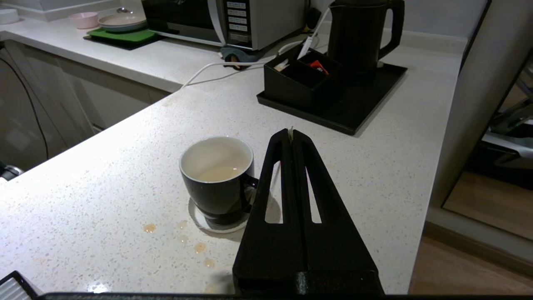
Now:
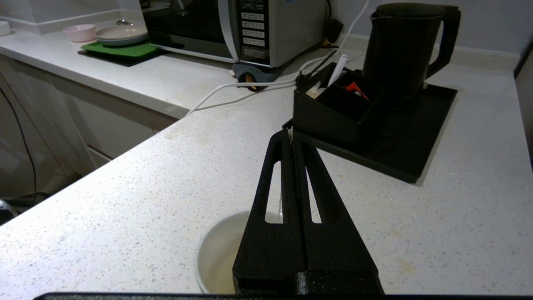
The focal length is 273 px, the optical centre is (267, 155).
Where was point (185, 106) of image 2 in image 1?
[179, 82]
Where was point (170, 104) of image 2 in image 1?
[167, 80]
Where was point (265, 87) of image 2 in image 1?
[247, 67]
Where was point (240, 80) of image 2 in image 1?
[226, 60]
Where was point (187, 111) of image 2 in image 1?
[181, 85]
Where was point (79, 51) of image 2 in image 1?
[84, 37]
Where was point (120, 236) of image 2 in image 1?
[129, 169]
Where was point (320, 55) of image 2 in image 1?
[298, 39]
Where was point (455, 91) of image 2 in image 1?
[405, 68]
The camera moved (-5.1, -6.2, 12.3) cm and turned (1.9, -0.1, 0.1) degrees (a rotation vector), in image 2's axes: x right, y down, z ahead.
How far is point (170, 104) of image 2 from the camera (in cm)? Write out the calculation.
Same point in image 1: (167, 80)
Lens distortion: small
With the camera's turn undone = (167, 80) rotated by (-1.9, 0.1, -0.1) degrees = (168, 90)
Disparity in y = 90 - 104 = -14 px
Pixels from centre = 90 - 155 = -65 px
Depth = (focal length * move down - pixels from centre * move ahead) / disparity = (273 * (-6.2) - (-65) * 12.3) / (-14) = (-1692.6 - (-799.5)) / (-14) = -893.1 / (-14) = 63.8 cm
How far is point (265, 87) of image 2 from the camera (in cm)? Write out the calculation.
Same point in image 1: (247, 67)
Lens distortion: small
With the camera's turn undone = (247, 67) rotated by (-1.9, 0.1, -0.1) degrees = (248, 77)
Disparity in x = 248 - 265 = -17 px
Pixels from centre = 248 - 267 = -19 px
Depth = (focal length * move right - pixels from centre * move ahead) / disparity = (273 * (-5.1) - (-19) * 12.3) / (-17) = (-1392.3 - (-233.7)) / (-17) = -1158.6 / (-17) = 68.2 cm
